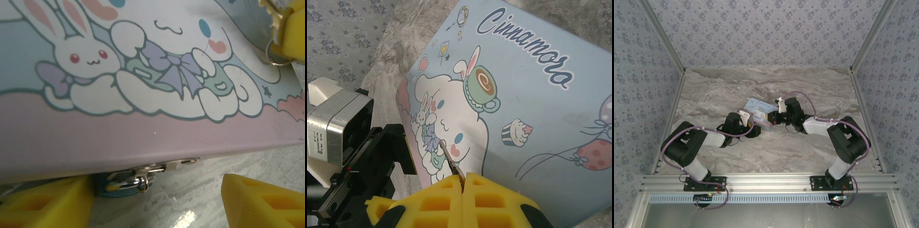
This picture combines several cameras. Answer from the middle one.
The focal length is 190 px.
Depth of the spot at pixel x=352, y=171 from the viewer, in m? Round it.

Its depth is about 0.13 m.

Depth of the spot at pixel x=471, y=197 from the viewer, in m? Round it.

Its depth is about 0.07 m.

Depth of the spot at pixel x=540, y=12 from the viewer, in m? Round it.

Its depth is about 0.19 m.

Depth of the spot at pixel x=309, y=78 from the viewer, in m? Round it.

Its depth is about 0.51 m.

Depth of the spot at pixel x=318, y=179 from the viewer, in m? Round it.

Its depth is about 0.11 m.

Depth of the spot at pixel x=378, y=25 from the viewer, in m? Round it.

Its depth is about 0.57 m.

